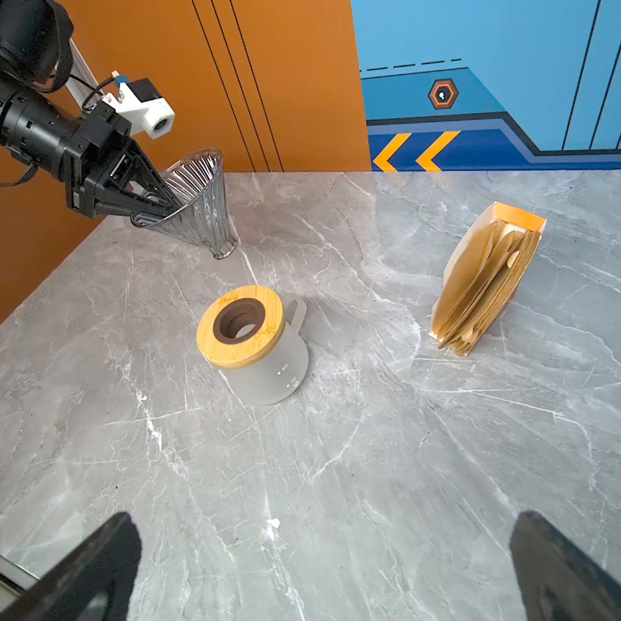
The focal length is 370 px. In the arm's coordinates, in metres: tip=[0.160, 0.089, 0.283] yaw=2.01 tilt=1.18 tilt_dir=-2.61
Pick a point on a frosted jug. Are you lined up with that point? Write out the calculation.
Frosted jug: pixel (271, 378)
Going straight down, the gripper lands at: (402, 611)
Error right in the image ≈ -0.113 m
Error up in the image ≈ 0.193 m
Image right, in the arm's axes = (cos(yaw), sin(yaw)) = (cos(2.01), sin(2.01)) = (-0.425, 0.905)
Image up, in the arm's axes = (-sin(yaw), cos(yaw)) = (-0.905, -0.425)
Move = error right × image right + error up × image up = -0.113 × (-0.425, 0.905) + 0.193 × (-0.905, -0.425) = (-0.127, -0.184) m
Goal = tip + move = (0.160, 0.089) + (-0.127, -0.184) = (0.033, -0.095) m
Distance to move = √((-0.127)² + (-0.184)²) = 0.224 m
Lined up (within 0.02 m)? 0.224 ≥ 0.02, so no
